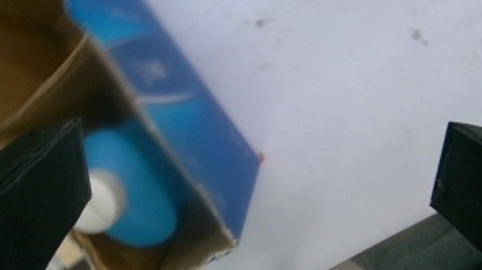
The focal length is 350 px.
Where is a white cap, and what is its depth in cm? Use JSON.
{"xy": [103, 210], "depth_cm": 19.5}
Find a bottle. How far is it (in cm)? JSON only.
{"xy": [132, 209], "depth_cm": 20.8}
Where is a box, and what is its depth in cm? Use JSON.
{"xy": [25, 36], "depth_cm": 32.2}
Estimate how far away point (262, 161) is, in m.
0.371
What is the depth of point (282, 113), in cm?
35.6
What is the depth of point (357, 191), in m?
0.361
